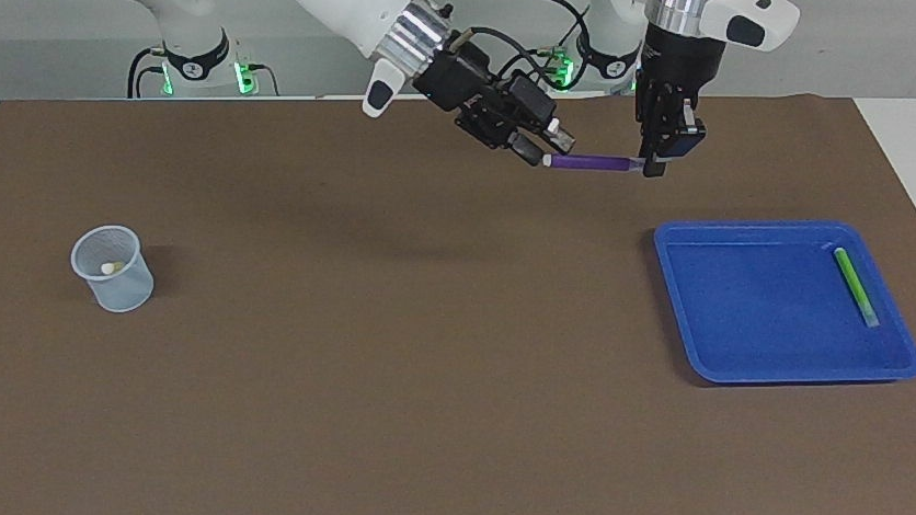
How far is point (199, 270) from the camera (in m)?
1.022
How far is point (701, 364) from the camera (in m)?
0.926
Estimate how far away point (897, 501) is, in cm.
84.5
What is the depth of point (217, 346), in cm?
95.0
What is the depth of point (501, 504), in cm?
83.6
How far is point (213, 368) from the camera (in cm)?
93.2
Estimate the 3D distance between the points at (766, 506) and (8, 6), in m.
1.990
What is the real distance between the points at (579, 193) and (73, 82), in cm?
157.7
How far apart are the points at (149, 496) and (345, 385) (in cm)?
27.7
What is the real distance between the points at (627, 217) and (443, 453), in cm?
49.0
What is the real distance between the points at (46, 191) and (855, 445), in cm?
125.2
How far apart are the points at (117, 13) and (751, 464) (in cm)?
177.6
